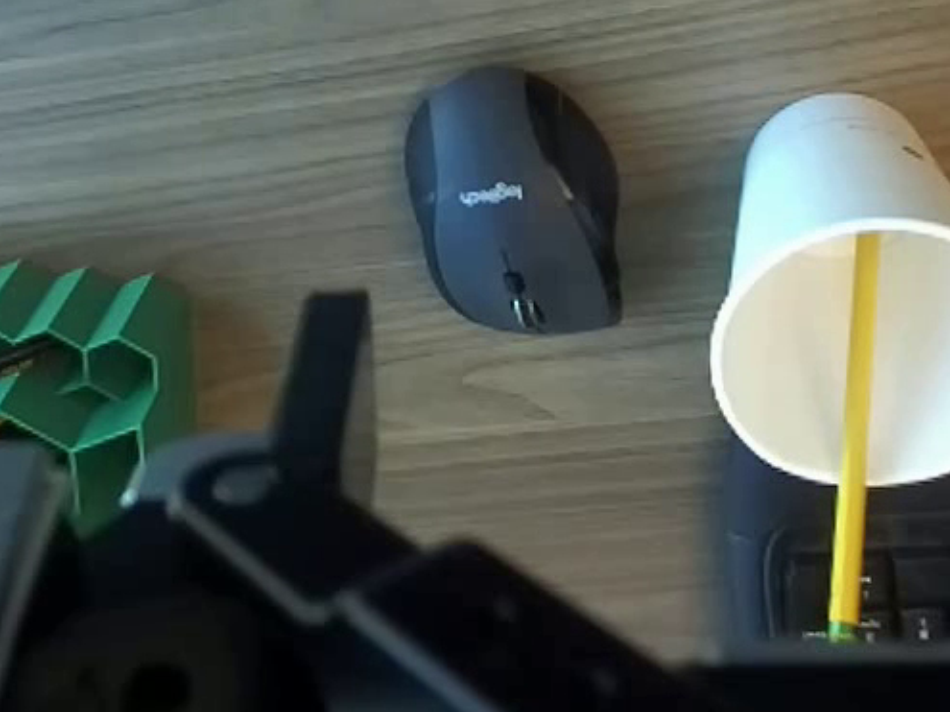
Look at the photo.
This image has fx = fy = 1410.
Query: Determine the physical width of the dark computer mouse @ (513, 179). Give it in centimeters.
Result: 6.9 centimetres
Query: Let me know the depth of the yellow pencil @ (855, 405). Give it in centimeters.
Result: 41.5 centimetres
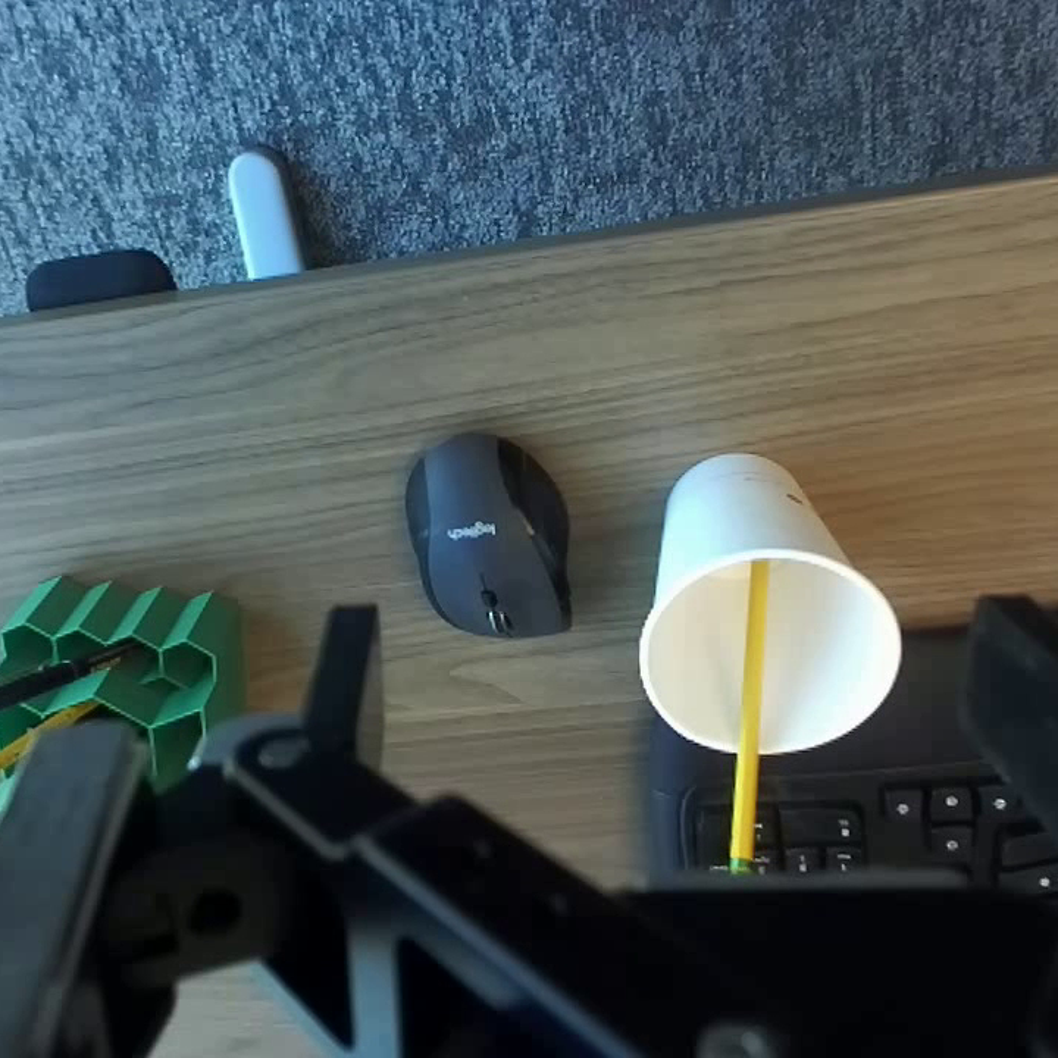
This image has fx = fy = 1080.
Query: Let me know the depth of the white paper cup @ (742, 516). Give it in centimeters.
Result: 40.5 centimetres
